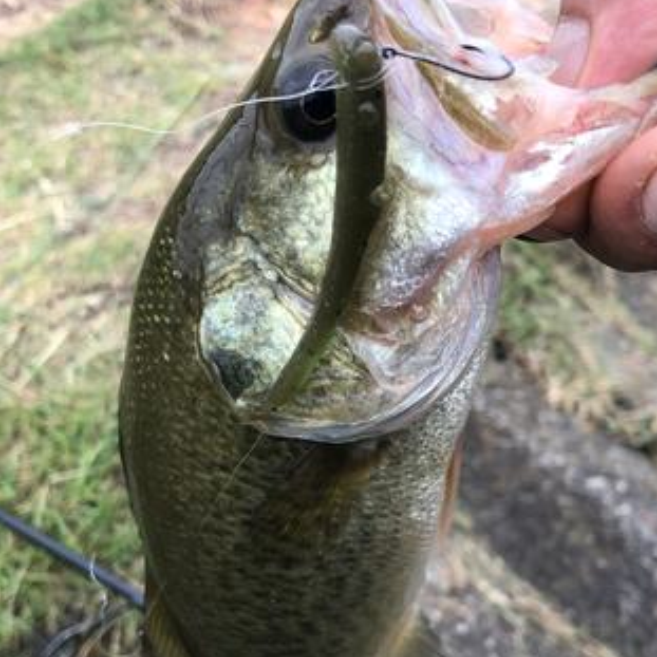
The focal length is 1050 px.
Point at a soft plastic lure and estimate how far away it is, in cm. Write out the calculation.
Position in the image: (349, 195)
Opposite edges: (286, 402), (370, 39)
Span in pixels = sqrt((370 - 286)^2 + (402 - 39)^2) = 373 px
True span ≈ 6.4 cm
Distance = focal length * true span / span in pixels = 1050 * 6.4 / 373 = 18.0 cm
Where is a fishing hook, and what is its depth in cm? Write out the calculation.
Position in the image: (448, 68)
Opposite edges: (381, 51), (512, 74)
Span in pixels = sqrt((512 - 381)^2 + (74 - 51)^2) = 133 px
True span ≈ 2.5 cm
Distance = focal length * true span / span in pixels = 1050 * 2.5 / 133 = 19.7 cm
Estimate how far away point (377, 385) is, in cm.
22.8
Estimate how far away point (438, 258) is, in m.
0.22
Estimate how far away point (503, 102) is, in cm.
22.2
